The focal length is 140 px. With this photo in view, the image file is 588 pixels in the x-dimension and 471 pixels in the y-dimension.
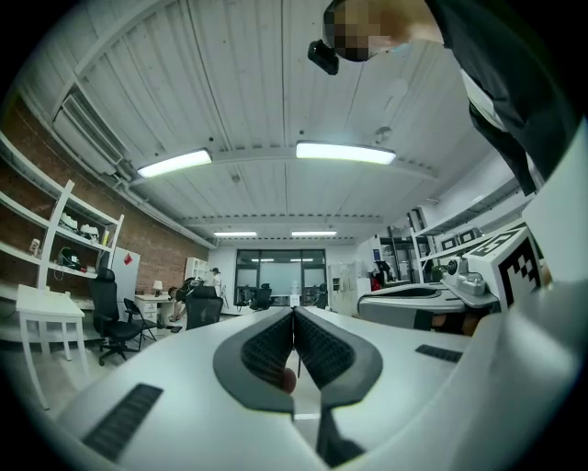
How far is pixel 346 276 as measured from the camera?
4.623 meters

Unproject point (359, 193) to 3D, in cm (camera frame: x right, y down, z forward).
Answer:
(139.2, -92.8, 268.1)

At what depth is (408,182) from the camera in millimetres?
2211

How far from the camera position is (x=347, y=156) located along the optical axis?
142.7 centimetres

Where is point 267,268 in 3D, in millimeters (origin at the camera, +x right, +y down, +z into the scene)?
(-993, 1185, 5305)

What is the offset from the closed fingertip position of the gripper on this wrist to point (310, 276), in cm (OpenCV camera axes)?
(64.2, 144.2, 513.5)

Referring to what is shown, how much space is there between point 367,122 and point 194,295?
322.6 cm

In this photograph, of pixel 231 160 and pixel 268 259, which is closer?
pixel 231 160

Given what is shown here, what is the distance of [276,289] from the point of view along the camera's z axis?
5036 mm

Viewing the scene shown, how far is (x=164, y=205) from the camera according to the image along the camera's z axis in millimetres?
2787

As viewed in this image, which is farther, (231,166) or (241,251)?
(241,251)

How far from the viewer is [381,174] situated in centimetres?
210.4

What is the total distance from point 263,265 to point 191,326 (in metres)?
3.885

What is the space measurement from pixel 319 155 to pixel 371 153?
0.616m

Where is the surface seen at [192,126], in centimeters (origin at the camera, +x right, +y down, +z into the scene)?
(-125.8, -139.4, 122.9)

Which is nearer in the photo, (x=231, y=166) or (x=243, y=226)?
(x=231, y=166)

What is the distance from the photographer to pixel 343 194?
9.000ft

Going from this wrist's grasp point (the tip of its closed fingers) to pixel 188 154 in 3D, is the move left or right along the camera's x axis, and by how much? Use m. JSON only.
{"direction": "left", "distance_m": 1.217}

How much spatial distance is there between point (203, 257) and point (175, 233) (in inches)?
66.73

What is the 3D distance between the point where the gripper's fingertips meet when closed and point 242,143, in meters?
2.118

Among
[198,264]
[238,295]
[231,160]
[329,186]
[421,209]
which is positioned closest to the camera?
[231,160]

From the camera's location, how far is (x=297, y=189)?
2.596 metres

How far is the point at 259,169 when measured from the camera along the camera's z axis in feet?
6.884

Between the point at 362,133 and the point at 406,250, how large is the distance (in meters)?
6.402

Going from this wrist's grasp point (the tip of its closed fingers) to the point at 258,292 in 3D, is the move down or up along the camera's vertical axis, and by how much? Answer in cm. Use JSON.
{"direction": "down", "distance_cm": 177.6}

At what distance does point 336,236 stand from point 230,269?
168.70 inches

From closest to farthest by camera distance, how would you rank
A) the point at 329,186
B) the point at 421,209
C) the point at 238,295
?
the point at 329,186, the point at 238,295, the point at 421,209
